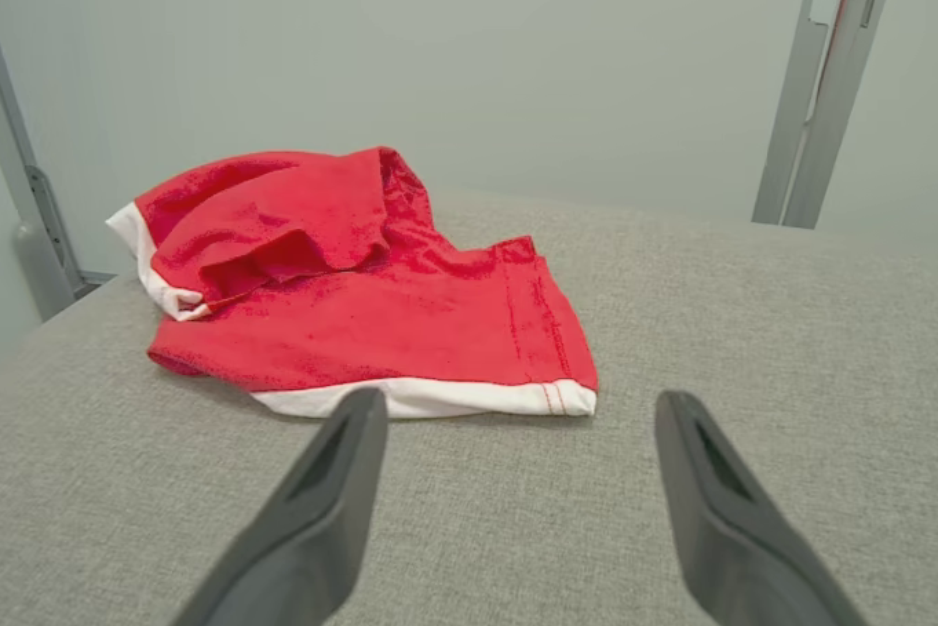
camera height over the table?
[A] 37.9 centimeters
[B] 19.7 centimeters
B
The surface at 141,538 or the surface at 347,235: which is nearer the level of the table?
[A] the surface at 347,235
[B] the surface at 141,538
B
